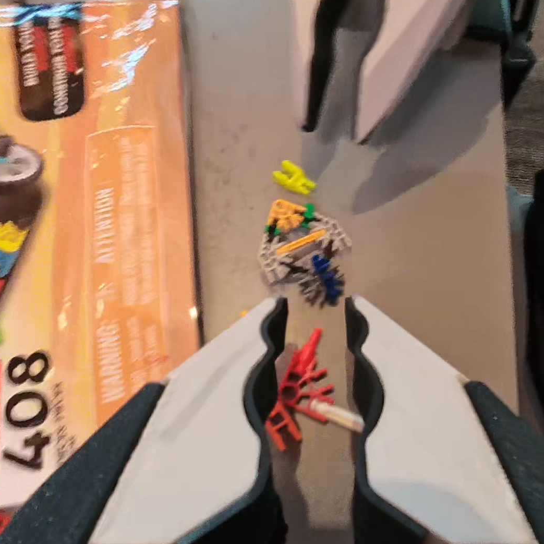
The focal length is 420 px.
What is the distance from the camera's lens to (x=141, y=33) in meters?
0.24

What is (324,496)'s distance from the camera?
6.13 inches

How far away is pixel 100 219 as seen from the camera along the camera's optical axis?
197 mm

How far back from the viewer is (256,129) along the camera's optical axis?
0.23 m

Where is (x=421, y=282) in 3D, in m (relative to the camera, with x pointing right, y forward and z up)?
(0.073, 0.193, -0.007)

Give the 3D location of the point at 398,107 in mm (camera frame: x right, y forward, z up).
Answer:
(71, 235, 83)

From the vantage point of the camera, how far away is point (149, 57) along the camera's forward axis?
9.14 inches

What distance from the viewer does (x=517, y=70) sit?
28.6cm

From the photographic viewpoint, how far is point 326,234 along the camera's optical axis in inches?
7.83

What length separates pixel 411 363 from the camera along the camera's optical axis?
95 millimetres

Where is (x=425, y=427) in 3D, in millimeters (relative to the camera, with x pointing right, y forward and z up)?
(31, 75, -31)

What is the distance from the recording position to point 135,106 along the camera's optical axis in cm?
22.0
